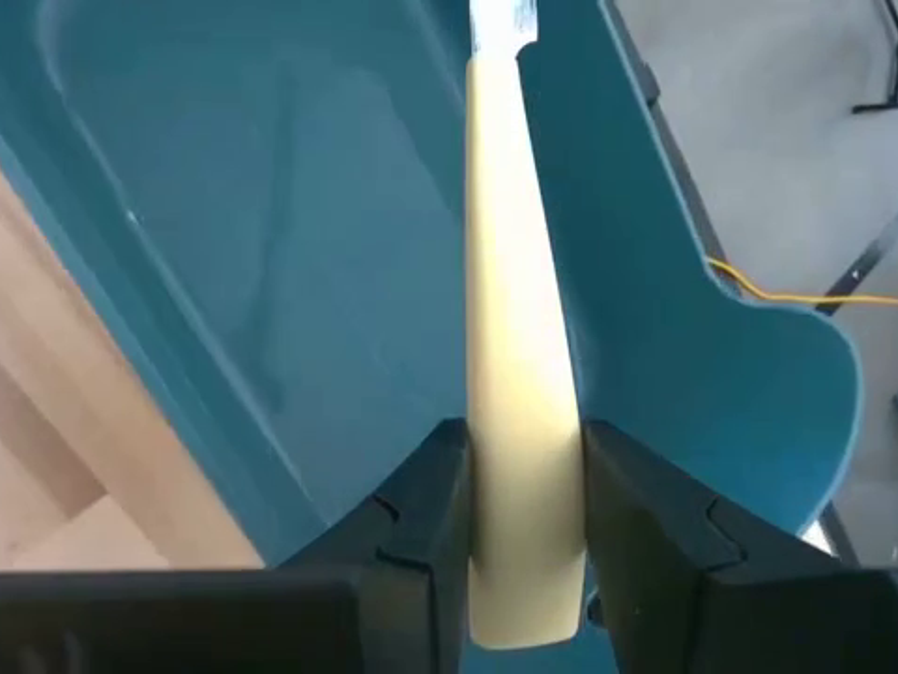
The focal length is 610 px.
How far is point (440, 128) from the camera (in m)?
0.258
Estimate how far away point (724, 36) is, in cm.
172.8
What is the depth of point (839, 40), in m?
2.025
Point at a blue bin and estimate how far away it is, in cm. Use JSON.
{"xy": [225, 137], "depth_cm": 21.7}
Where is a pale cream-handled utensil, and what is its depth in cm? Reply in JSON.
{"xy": [524, 424], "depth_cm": 9.9}
